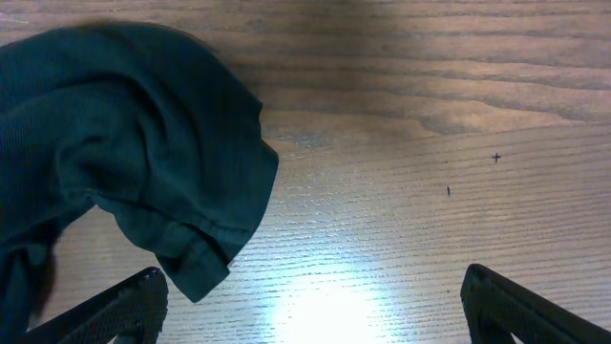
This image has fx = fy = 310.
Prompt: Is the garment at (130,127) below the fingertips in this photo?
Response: no

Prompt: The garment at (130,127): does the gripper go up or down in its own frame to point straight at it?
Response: up

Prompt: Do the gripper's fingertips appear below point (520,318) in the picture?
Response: no

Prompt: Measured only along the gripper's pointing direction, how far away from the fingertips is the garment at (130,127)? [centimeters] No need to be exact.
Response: roughly 8 centimeters

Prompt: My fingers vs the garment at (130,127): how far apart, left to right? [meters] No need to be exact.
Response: 0.09 meters left

